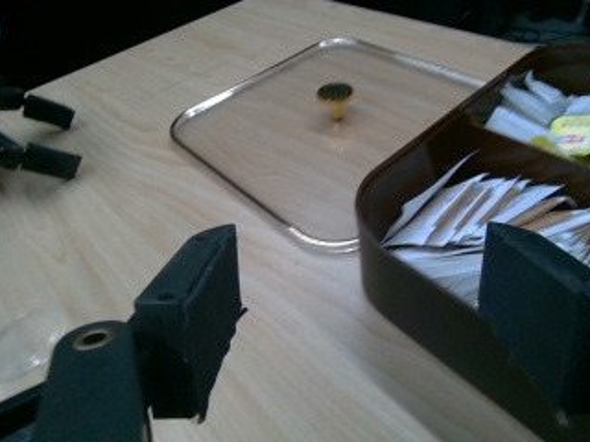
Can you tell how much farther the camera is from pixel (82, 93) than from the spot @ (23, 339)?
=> 23.1 cm
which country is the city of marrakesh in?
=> marrakesh is in morocco.
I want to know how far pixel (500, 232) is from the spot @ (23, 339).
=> 27.9 cm
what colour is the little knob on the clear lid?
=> gold
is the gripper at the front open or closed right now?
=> it's open
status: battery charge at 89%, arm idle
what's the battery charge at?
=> the battery charge is at 89%.
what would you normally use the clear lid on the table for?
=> it's normally used to cover a container and keep what's inside clean.
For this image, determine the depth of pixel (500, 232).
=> 8.8 cm
